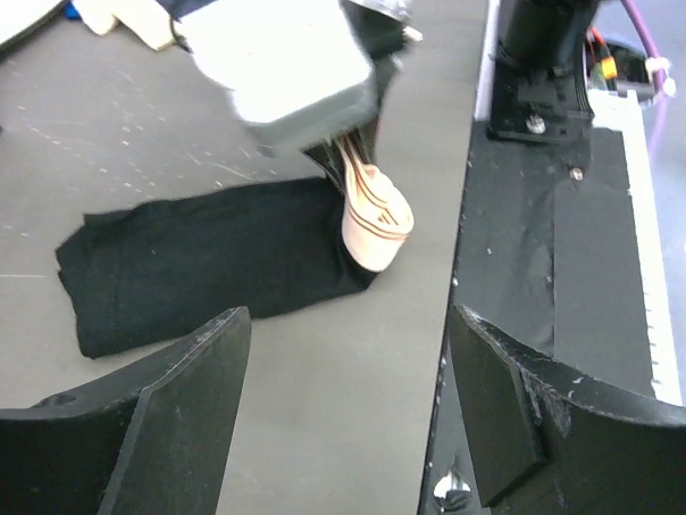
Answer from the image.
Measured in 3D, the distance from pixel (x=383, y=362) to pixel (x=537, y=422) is 182 mm.
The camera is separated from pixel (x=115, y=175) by 340 mm.
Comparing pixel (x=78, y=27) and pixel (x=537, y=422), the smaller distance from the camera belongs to pixel (x=537, y=422).
